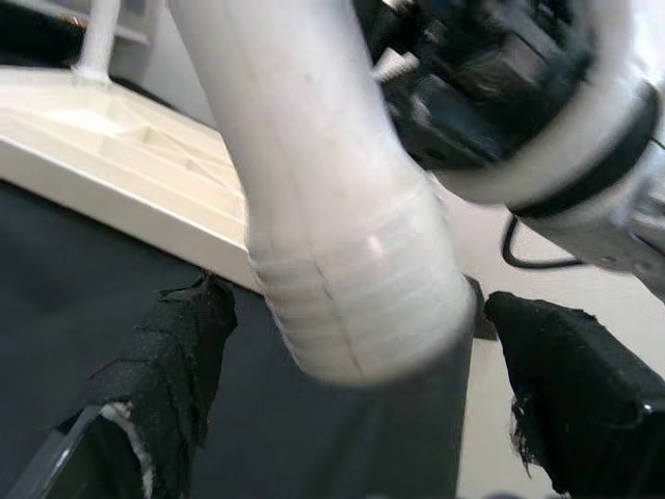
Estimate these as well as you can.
Operator: I need to know: is point column 198, row 265 nearer the camera than point column 276, row 114 is?
Robot: No
Operator: How far into the scene is point column 349, row 212, counting from the camera in cm?
Robot: 8.1 cm
Operator: Looking at this photo, what's the depth of point column 293, row 221 in cm?
Robot: 8.6 cm
